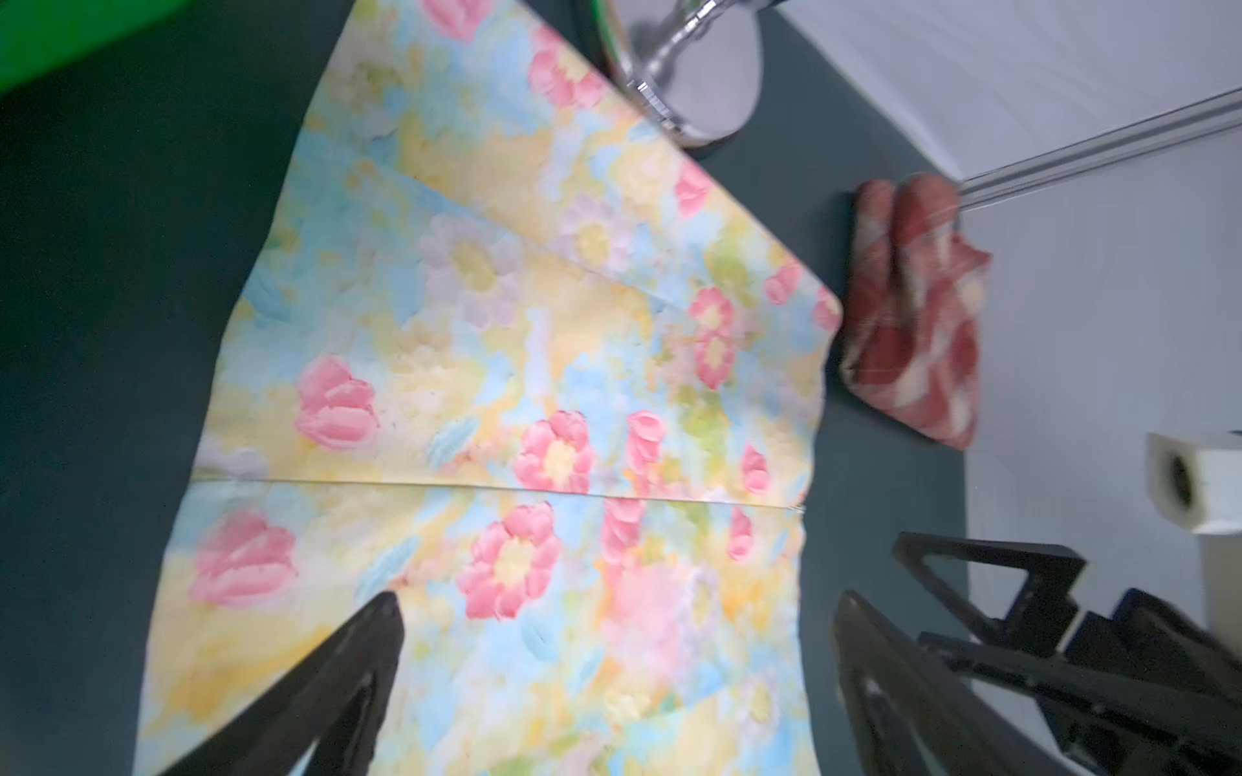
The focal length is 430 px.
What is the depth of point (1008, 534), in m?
0.541
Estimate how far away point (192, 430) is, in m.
0.151
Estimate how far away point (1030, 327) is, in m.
0.548
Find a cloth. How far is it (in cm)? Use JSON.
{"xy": [515, 408], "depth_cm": 21.4}
